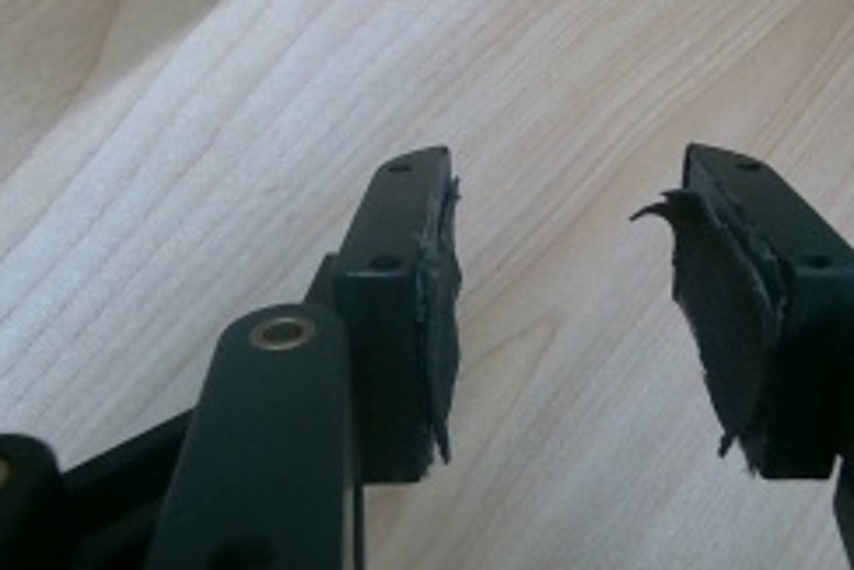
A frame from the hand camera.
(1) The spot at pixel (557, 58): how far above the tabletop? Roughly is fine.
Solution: Its height is 0 millimeters.
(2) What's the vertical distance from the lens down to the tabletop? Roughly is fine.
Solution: The camera is at 161 millimeters.
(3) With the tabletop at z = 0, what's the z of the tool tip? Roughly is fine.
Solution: The drop is 55 millimeters.
